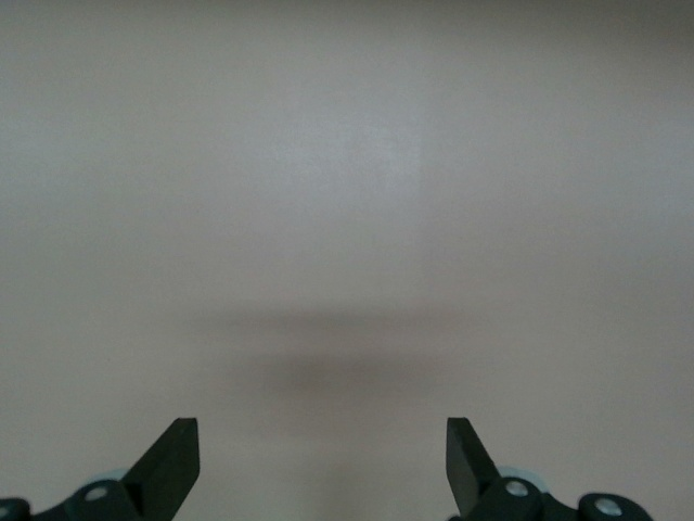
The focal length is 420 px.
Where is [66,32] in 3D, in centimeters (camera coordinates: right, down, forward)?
(-38.4, -31.6, 56.5)

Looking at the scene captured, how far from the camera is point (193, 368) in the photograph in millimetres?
623

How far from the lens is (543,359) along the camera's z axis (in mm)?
627

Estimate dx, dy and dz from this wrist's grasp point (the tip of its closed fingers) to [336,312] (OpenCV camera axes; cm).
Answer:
(-1.0, 0.6, 45.1)

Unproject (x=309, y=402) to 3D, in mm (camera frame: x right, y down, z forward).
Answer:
(-61, 206, 631)

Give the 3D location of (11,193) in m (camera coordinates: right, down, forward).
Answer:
(-0.480, -0.101, 0.590)

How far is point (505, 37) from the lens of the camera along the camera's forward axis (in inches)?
22.52

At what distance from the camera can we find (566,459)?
25.43 inches

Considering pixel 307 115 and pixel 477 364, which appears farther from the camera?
pixel 477 364

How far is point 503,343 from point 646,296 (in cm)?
22.3

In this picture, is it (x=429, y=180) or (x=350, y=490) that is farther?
(x=350, y=490)

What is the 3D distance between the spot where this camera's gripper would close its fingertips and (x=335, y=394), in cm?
48.4

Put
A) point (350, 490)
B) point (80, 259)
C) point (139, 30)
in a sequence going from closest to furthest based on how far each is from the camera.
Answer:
point (139, 30), point (80, 259), point (350, 490)

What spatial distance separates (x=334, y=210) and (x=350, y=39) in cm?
23.2

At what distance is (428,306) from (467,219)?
13.7 centimetres

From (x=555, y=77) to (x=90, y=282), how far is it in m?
0.72

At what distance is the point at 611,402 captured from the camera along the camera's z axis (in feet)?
2.09

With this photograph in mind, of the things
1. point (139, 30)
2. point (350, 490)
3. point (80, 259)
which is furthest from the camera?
point (350, 490)

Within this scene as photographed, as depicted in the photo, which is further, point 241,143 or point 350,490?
point 350,490

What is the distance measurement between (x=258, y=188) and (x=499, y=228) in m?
0.35

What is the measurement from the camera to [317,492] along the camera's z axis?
64.8 cm

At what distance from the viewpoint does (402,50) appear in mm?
573

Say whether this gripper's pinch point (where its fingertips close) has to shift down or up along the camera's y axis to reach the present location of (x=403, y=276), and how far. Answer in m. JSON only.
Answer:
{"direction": "up", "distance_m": 0.046}

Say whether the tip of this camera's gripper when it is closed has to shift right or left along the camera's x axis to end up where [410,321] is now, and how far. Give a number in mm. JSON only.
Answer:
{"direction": "right", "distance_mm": 99}

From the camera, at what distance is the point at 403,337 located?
0.62m

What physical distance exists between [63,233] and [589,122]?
765 mm

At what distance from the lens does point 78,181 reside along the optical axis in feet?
1.93
